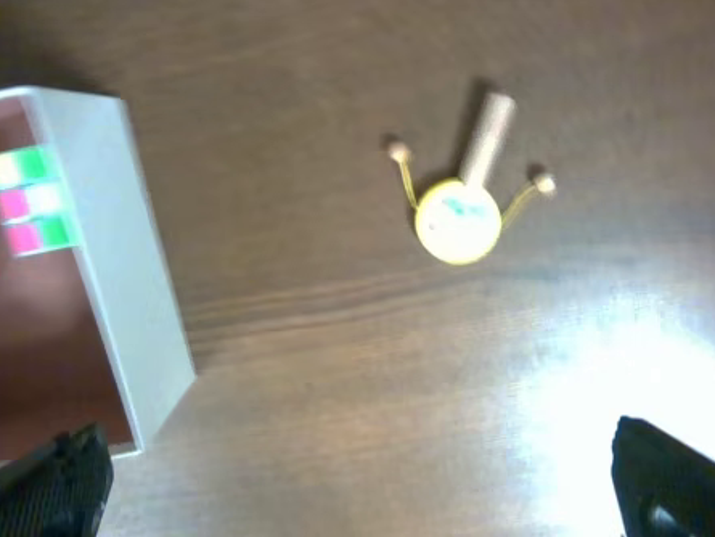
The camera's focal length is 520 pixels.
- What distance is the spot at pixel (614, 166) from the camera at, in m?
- 0.321 metres
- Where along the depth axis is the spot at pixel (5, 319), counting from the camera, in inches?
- 14.0 inches
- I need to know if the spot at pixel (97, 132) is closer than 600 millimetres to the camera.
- yes
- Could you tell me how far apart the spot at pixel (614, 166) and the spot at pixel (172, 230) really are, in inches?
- 11.1 inches
